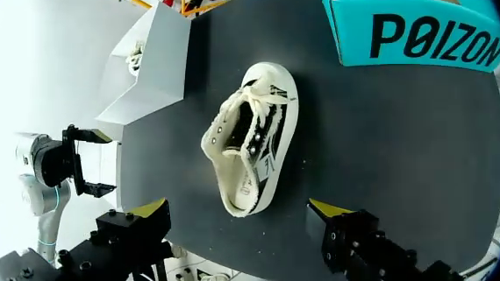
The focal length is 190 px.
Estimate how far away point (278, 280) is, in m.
0.271
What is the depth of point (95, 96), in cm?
114.1
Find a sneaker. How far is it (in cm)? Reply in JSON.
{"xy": [248, 136], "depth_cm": 22.8}
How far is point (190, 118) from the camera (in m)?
0.432
